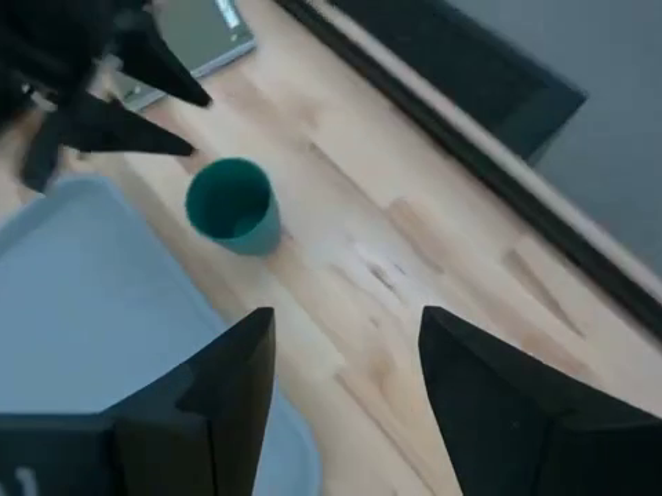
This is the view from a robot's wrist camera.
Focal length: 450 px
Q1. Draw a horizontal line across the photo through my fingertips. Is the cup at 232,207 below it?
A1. no

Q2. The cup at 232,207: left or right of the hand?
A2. left

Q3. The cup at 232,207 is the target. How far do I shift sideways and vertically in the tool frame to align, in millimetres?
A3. 90 mm left, 70 mm down

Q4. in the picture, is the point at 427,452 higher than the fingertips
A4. no

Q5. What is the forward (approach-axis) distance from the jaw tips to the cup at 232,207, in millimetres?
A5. around 369 mm

